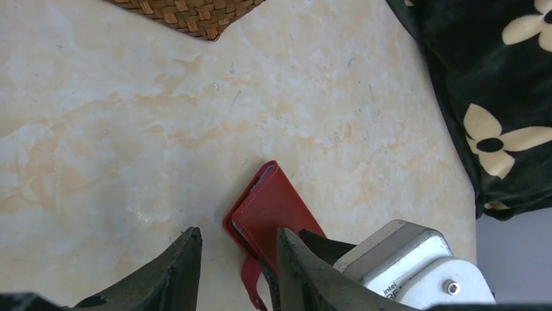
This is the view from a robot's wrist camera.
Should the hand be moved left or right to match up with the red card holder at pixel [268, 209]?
Right, as far as I can tell.

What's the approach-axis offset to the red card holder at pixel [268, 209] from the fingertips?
Still 3.9 inches.

